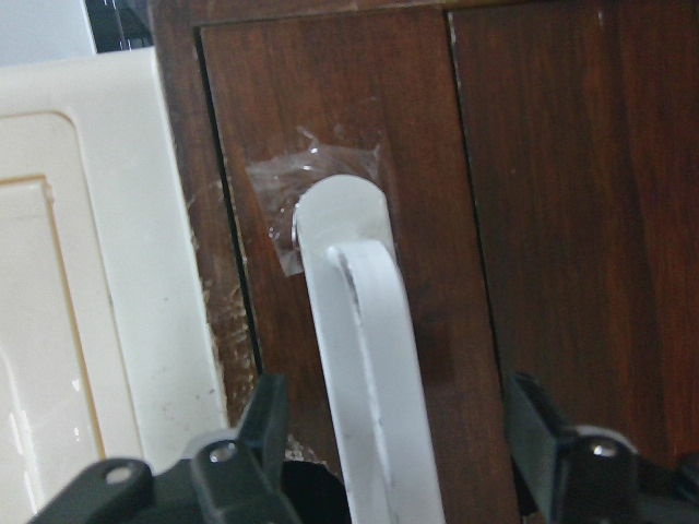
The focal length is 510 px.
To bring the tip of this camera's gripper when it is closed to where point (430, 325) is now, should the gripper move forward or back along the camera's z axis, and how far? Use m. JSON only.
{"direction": "forward", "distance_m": 0.021}

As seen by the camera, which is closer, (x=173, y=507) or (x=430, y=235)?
(x=173, y=507)

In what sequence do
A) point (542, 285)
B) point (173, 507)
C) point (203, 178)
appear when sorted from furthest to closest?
point (542, 285) > point (203, 178) > point (173, 507)

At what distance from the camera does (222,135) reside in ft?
0.546

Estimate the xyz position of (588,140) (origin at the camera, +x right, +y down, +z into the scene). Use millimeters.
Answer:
(84, -44, 187)

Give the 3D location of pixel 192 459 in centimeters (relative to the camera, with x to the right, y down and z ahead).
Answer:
(-3.3, 3.9, 10.1)

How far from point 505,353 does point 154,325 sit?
0.123 meters

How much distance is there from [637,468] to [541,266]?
9.8cm

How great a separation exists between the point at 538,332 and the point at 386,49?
0.114 m

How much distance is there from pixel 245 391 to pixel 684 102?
0.630 feet

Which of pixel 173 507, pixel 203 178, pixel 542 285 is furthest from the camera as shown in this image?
pixel 542 285

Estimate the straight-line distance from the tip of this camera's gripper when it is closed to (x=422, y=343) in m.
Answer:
0.025

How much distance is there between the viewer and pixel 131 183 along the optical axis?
170 millimetres

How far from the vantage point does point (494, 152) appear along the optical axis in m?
0.182

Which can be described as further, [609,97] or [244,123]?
[609,97]

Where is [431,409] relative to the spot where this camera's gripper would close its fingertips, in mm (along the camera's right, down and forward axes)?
(15, 14, 22)

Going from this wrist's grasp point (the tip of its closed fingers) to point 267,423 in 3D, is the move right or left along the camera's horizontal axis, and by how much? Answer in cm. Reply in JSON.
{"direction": "left", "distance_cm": 3.2}

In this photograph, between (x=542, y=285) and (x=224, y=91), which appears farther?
(x=542, y=285)

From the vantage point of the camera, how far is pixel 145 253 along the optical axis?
17.1 centimetres

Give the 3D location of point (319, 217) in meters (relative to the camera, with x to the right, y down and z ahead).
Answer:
(-0.013, -0.014, 0.167)

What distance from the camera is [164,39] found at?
16.3 cm

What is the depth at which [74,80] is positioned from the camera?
0.550 feet

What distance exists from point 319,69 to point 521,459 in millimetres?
134

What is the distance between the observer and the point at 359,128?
17.4cm

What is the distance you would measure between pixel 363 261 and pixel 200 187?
62 mm

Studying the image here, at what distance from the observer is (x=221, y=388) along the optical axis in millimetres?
169

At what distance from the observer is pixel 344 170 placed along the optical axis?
0.174 meters
